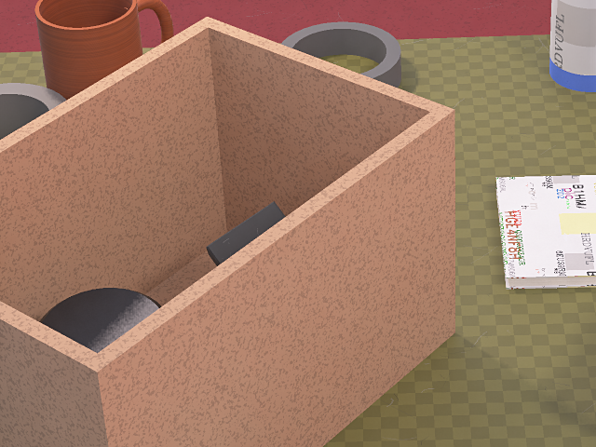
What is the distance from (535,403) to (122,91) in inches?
12.65

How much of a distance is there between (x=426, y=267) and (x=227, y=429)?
0.184m

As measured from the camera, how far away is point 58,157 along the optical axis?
110.4cm

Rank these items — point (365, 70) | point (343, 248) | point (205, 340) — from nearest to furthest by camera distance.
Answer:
point (205, 340) < point (343, 248) < point (365, 70)

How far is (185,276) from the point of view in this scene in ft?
4.048

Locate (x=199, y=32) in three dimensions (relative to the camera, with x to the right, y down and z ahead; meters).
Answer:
(-0.063, -0.124, 1.169)

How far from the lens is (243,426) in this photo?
1.015m

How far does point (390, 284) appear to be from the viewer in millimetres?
1088

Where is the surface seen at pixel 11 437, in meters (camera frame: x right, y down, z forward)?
(-0.157, 0.117, 0.989)

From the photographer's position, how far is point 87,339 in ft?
3.529

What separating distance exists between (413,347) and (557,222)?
175 millimetres

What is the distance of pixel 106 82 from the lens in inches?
44.21

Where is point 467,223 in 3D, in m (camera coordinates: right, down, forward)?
(0.119, 0.000, 1.272)

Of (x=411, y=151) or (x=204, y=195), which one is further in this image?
(x=204, y=195)

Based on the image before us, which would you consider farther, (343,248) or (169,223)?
(169,223)

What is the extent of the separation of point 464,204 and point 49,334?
45.0cm

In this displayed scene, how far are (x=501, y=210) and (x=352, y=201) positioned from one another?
10.52 inches

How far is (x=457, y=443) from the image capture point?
1.088m

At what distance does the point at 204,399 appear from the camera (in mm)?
975

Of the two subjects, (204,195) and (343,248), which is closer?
(343,248)

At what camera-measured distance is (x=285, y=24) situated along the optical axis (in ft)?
9.534

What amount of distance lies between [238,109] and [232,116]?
10 millimetres

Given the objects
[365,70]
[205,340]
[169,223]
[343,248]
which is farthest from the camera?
[365,70]
